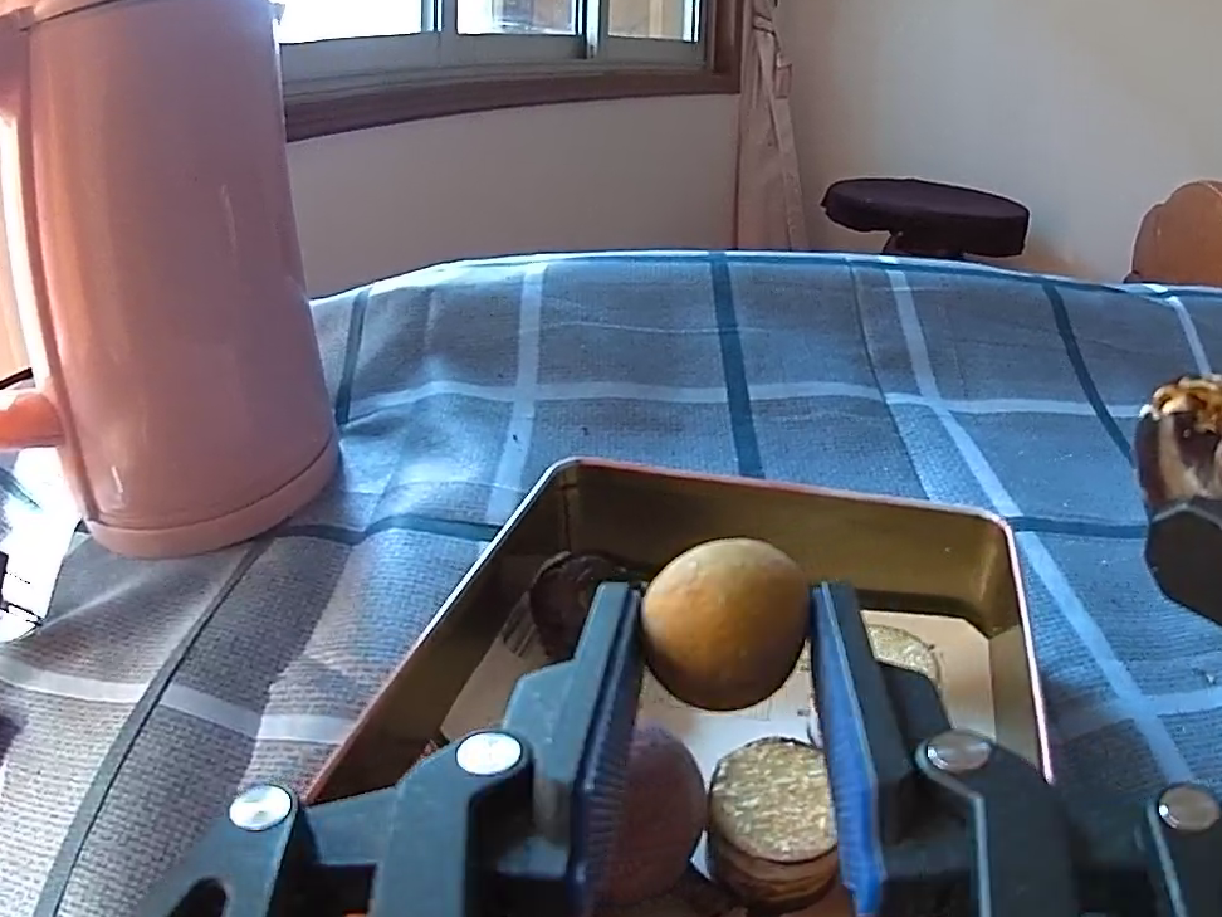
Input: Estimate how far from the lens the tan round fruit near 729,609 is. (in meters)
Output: 0.11 m
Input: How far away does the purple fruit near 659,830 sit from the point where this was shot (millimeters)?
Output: 134 mm
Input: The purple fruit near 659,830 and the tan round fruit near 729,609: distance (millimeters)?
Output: 61 mm
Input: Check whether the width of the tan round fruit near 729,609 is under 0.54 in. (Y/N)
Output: N
